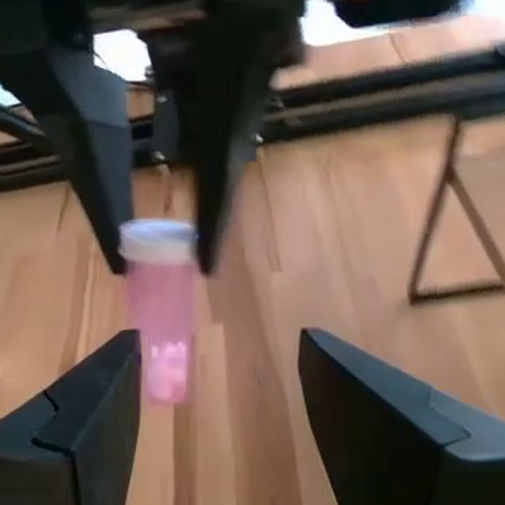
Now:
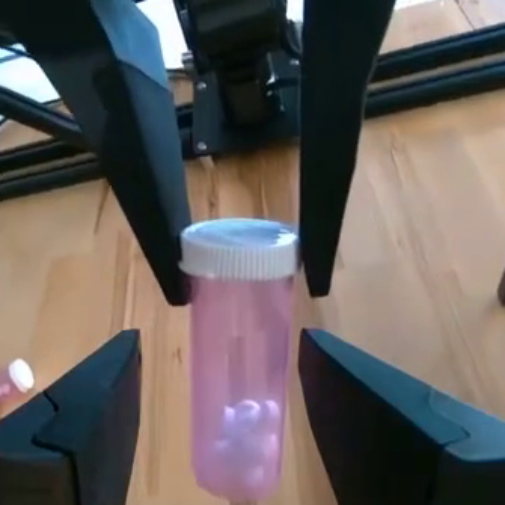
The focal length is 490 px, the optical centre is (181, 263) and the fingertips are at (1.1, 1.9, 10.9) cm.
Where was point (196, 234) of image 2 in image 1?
[135, 233]
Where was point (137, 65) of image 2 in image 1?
[99, 120]
